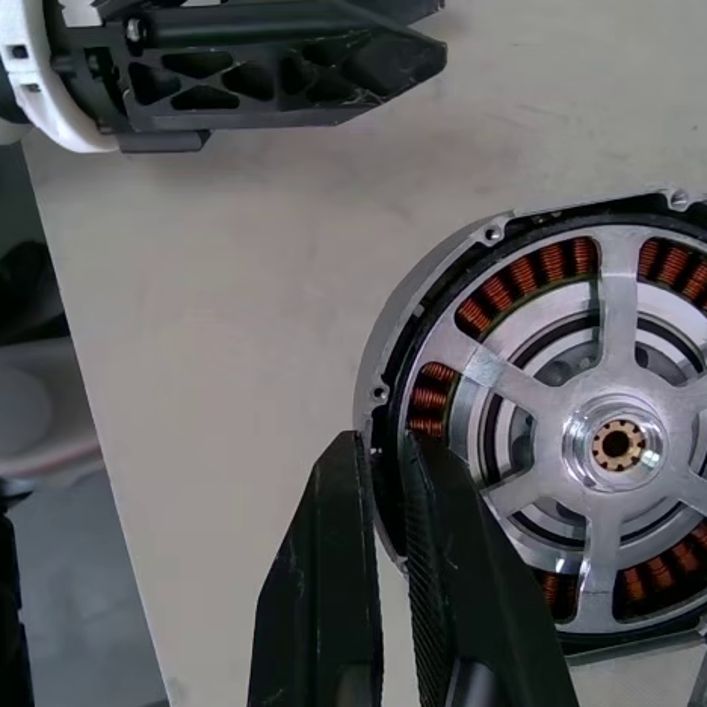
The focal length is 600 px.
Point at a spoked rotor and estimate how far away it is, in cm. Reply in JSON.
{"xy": [612, 441], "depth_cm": 9.2}
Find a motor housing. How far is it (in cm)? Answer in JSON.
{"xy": [446, 324], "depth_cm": 9.4}
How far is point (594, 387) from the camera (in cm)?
9.2
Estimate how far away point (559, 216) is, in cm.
9.4
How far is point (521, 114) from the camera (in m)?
0.20
